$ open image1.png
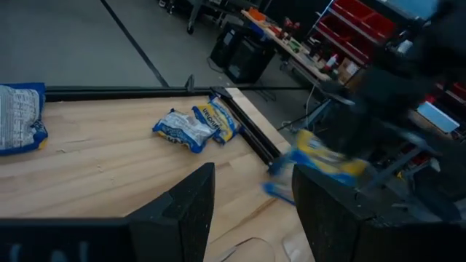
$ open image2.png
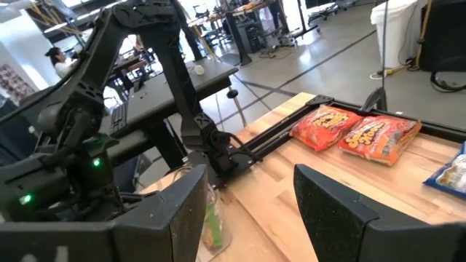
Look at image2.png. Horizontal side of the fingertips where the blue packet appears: right
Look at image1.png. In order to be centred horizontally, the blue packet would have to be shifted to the right.
